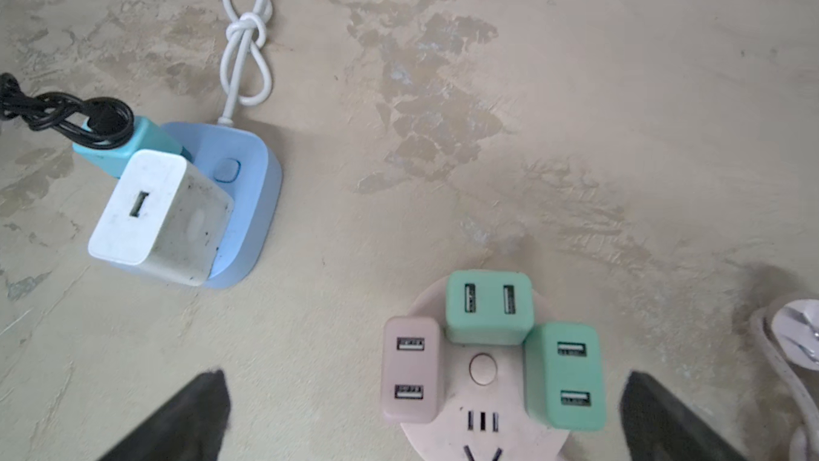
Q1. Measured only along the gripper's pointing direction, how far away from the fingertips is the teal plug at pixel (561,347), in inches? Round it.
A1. Around 3 inches.

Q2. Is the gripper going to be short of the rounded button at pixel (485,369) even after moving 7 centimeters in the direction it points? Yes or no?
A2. Yes.

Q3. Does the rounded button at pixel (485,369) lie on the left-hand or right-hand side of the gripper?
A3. Right.

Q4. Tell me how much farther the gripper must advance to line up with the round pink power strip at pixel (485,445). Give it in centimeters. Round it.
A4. Around 7 centimeters.

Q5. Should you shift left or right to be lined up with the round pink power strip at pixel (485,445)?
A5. Right.

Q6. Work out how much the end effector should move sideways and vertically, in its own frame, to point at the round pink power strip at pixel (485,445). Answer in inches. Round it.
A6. 1 inch right and 5 inches down.

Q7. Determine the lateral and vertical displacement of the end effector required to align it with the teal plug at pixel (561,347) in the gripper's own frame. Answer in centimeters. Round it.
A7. You'd move 6 centimeters right and 6 centimeters down.

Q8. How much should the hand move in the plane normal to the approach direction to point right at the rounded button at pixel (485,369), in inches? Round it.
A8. Go 1 inch right and 4 inches down.

